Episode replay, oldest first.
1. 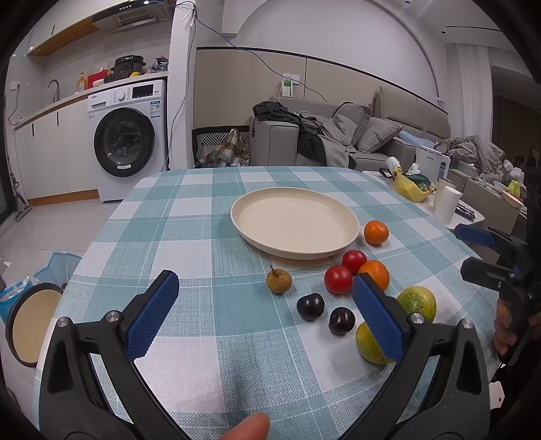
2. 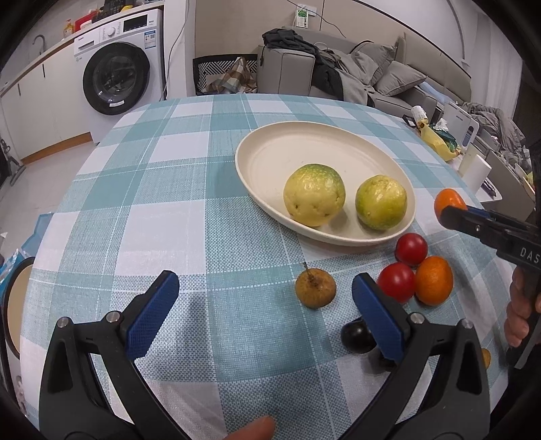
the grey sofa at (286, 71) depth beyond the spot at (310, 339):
77.9cm
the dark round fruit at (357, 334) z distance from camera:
9.6cm
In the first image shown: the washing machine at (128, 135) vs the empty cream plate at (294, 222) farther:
the washing machine
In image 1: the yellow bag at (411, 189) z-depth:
67.8cm
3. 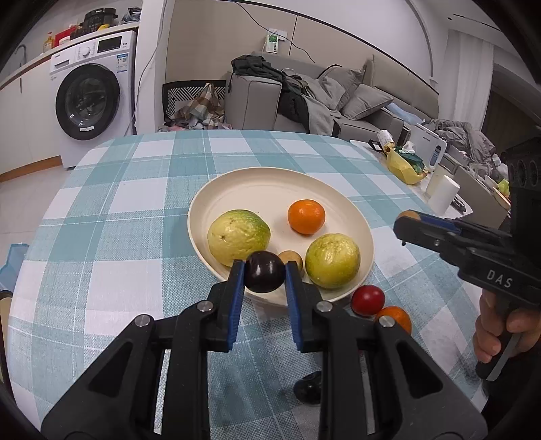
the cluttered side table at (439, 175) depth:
53.9cm
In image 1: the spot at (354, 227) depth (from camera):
29.5cm
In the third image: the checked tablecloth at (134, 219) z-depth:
20.4cm
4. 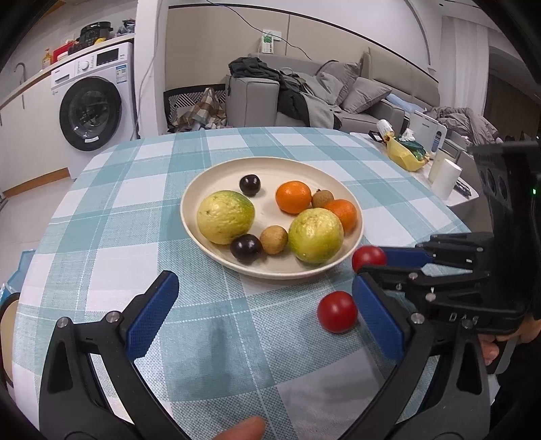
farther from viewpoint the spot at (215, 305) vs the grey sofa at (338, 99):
the grey sofa at (338, 99)
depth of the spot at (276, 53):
143.7cm
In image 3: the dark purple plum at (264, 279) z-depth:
11.4cm
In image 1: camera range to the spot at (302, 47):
154.1cm
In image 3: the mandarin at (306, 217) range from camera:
21.0cm
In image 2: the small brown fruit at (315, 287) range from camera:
11.5cm
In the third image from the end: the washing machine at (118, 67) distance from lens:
86.0cm
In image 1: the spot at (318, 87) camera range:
176.1cm
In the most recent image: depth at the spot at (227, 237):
17.2cm
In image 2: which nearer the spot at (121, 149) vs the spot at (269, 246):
the spot at (269, 246)
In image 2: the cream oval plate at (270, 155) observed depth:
23.4cm
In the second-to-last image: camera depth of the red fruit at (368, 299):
14.9cm
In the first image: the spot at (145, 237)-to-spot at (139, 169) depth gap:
91.1cm
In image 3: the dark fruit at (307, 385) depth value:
9.6cm
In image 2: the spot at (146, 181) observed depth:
19.9cm
